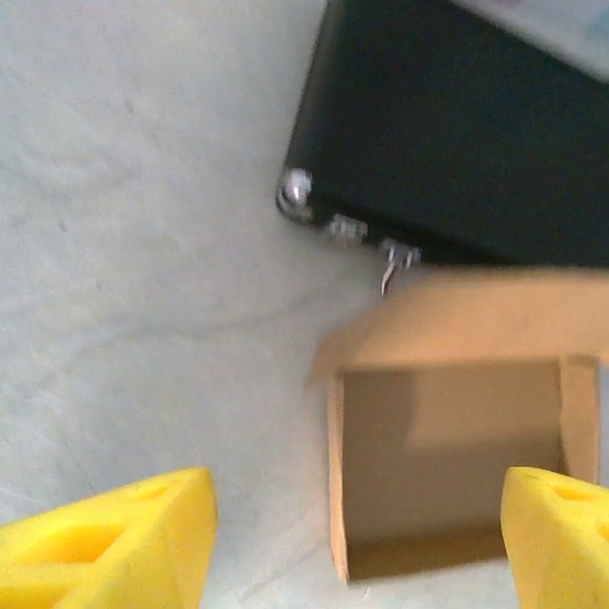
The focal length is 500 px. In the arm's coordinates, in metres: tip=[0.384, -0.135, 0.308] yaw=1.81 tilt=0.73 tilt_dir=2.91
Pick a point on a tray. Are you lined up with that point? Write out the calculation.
Tray: at (452, 444)
Where the gripper would land, going straight down: (206, 423)
Error right in the image ≈ 0.194 m
Error up in the image ≈ -0.020 m
Image right, in the arm's axes = (cos(yaw), sin(yaw)) = (cos(1.81), sin(1.81)) = (-0.237, 0.972)
Image up, in the arm's axes = (-sin(yaw), cos(yaw)) = (-0.972, -0.237)
Move = error right × image right + error up × image up = 0.194 × (-0.237, 0.972) + (-0.020) × (-0.972, -0.237) = (-0.027, 0.193) m
Goal = tip + move = (0.384, -0.135) + (-0.027, 0.193) = (0.357, 0.058) m
Distance to move = √((-0.027)² + 0.193²) = 0.195 m
Lined up (within 0.02 m)? 0.195 ≥ 0.02, so no
